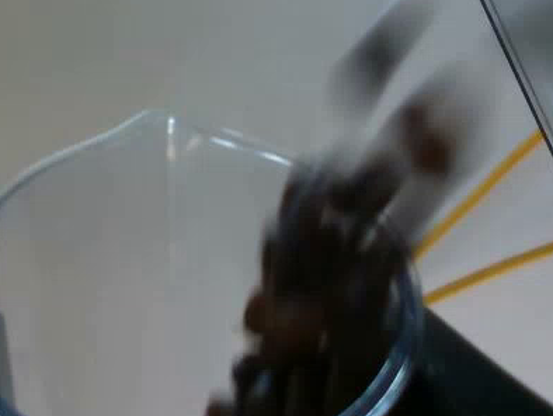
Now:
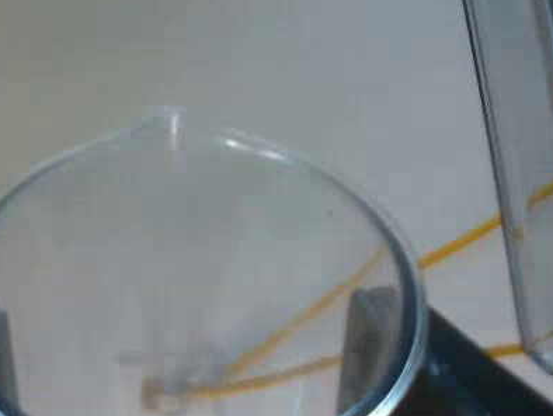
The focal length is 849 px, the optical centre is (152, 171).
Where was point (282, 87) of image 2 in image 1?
[330, 15]
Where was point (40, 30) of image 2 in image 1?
[73, 29]
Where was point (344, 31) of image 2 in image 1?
out of view
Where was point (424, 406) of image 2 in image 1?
on the gripper
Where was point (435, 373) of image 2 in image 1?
on the gripper
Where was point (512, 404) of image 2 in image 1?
on the gripper
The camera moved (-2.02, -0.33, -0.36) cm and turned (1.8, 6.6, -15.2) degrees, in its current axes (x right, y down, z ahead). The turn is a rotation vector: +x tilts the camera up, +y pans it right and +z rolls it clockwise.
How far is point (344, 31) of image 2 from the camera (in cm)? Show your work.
Same point in image 1: out of view, so can't triangulate
Estimated depth ≈ 77.5 cm
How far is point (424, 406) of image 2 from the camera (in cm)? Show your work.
Same point in image 1: it moves with the camera, so can't triangulate
Estimated depth ≈ 9.3 cm
